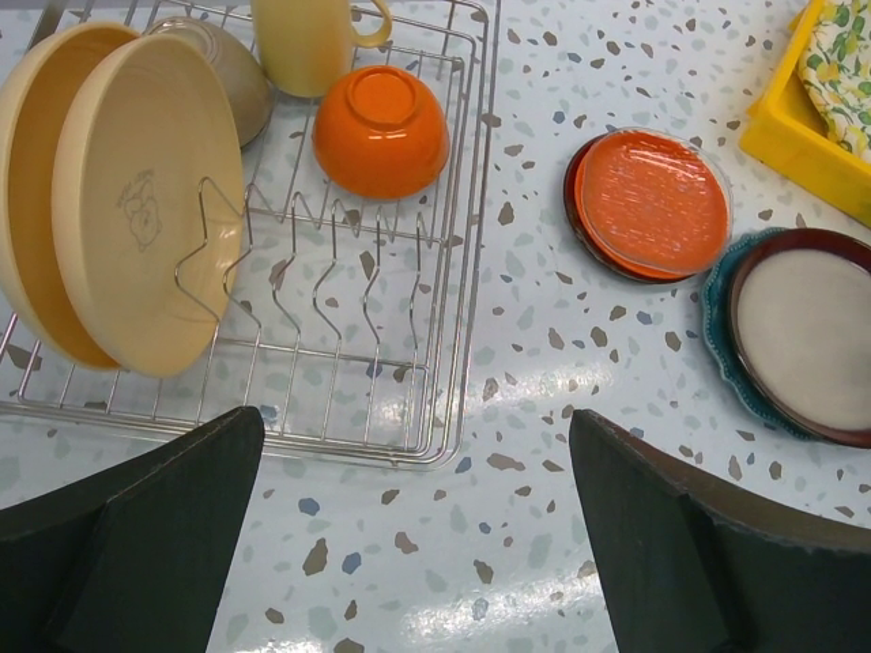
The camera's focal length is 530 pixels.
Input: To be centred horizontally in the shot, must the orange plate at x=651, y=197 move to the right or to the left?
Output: left
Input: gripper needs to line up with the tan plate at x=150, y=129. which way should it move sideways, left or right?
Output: left
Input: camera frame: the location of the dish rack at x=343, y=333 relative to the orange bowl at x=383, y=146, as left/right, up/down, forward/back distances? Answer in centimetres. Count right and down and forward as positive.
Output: [-3.5, 14.3, 2.7]
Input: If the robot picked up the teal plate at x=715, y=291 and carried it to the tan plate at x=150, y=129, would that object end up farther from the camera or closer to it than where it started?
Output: closer
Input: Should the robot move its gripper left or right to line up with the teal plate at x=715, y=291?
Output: right
